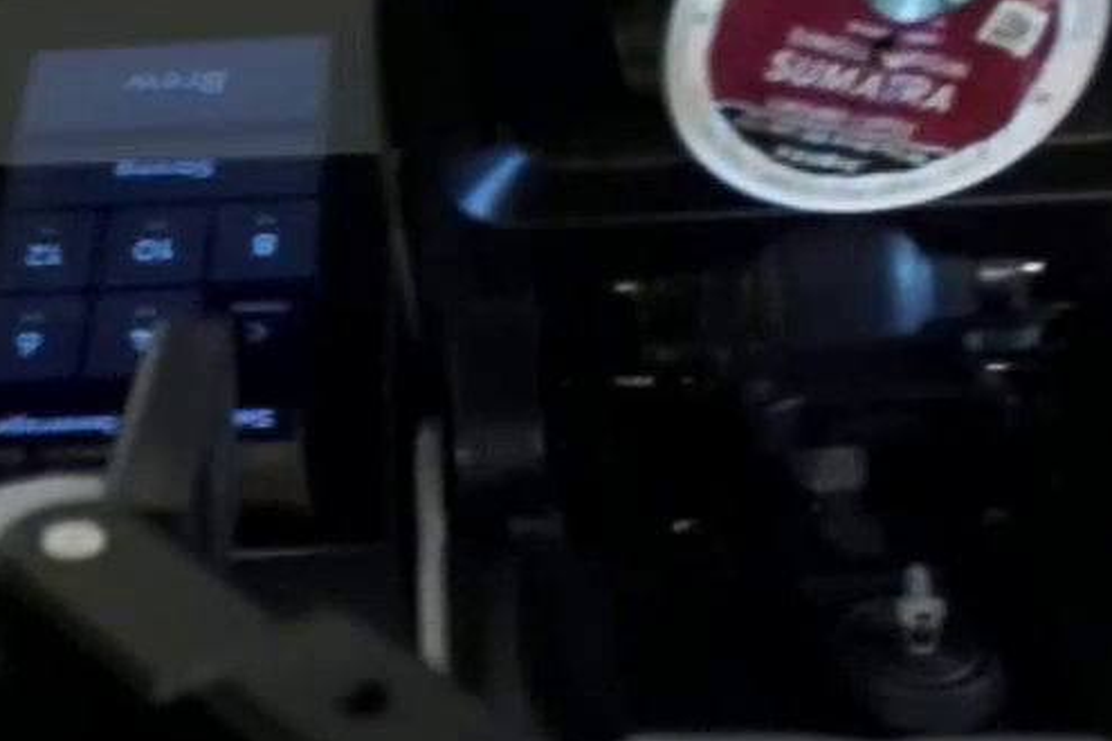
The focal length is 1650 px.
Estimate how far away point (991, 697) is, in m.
0.188
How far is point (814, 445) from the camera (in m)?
0.226
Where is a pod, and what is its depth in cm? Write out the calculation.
Position in the image: (886, 32)
Opposite edges: (661, 29), (1110, 29)
Span in pixels = 1110 - 661 = 449 px
Real span ≈ 5.1 cm
Distance from the camera = focal length · real span / span in pixels = 1650 · 5.1 / 449 = 18.7 cm
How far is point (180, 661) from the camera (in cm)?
9.7
